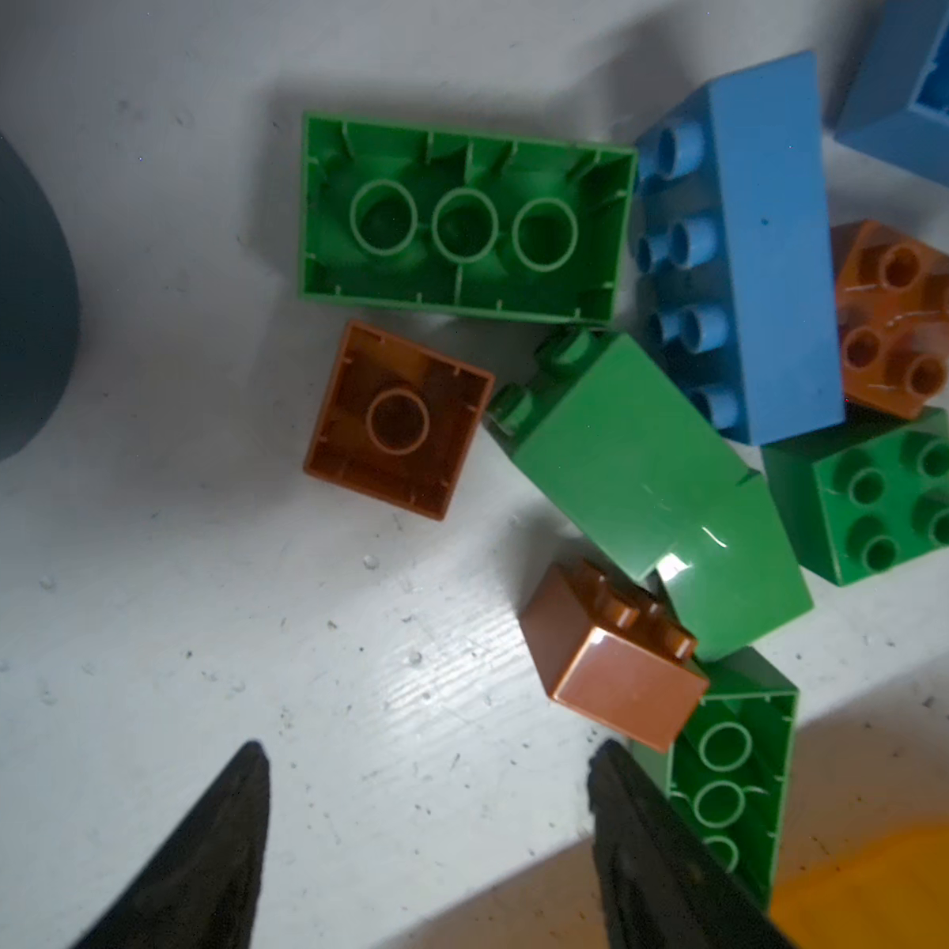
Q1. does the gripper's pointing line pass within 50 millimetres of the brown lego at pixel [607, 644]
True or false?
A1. true

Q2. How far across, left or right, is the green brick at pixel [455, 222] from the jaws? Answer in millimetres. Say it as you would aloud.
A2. seven millimetres right

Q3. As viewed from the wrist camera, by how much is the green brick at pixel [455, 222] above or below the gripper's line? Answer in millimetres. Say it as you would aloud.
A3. seventy-nine millimetres up

